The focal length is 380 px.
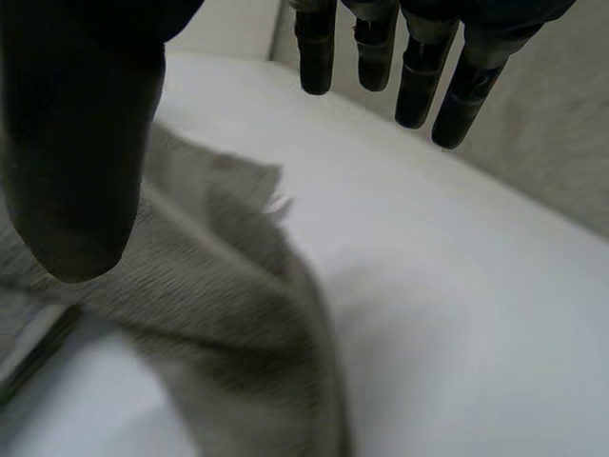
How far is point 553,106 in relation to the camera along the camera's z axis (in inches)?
21.96

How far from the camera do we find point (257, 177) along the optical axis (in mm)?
386

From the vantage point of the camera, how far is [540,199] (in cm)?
59.3

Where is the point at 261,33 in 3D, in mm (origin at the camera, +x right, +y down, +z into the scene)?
(-95, -458, 891)

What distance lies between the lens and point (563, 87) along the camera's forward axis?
1.784 ft

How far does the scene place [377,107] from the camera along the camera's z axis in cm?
76.9

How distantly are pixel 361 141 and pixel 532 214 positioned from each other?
27.5 centimetres

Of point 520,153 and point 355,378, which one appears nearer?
point 355,378

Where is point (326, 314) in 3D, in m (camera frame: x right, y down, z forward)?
(0.018, 0.063, 0.263)

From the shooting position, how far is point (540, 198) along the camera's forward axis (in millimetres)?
594

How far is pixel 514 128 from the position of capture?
60.1 cm

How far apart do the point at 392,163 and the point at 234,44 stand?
20.61 inches

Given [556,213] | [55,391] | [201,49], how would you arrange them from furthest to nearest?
[201,49] → [556,213] → [55,391]

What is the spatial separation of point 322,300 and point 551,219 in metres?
0.46

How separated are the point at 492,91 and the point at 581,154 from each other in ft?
0.54

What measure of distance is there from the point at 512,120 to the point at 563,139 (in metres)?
0.08

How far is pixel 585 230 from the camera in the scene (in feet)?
1.81

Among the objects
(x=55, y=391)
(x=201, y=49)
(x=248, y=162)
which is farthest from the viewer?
(x=201, y=49)

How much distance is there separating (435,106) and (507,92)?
0.12m

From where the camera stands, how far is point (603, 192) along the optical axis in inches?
21.14

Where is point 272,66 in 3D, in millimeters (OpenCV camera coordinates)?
(-67, -375, 881)

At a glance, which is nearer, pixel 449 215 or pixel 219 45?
pixel 449 215

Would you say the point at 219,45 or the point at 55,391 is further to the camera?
the point at 219,45
